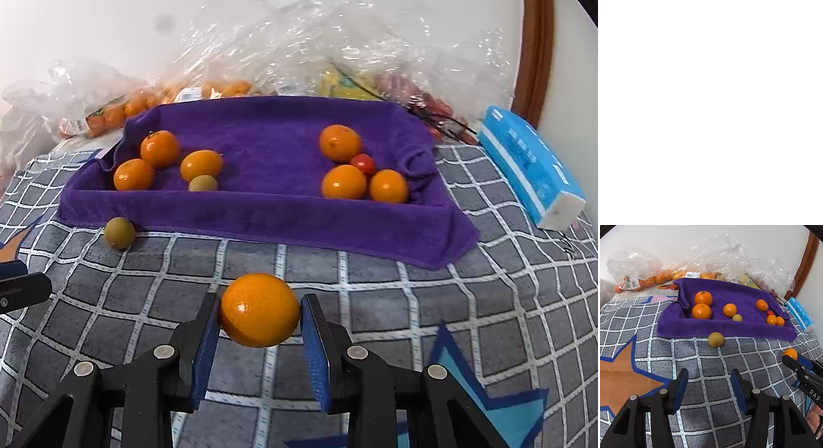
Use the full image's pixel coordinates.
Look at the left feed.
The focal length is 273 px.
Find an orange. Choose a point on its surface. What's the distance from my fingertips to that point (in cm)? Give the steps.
Where the fingertips would meet: pixel (262, 306), depth ≈ 12.9 cm
Orange: pixel (259, 310), depth ≈ 10.7 cm
Forward = object depth - fingertip depth = 10.7 - 12.9 = -2.2 cm
Right of the fingertips ≈ -0.2 cm
Down from the fingertips ≈ -0.5 cm
Straight-line distance = √(forward² + right² + down²) = √((-2.2)² + (-0.2)² + (-0.5)²) = 2.3 cm
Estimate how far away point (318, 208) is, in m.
0.173
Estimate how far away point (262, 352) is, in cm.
14.1
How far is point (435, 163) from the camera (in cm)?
18.8
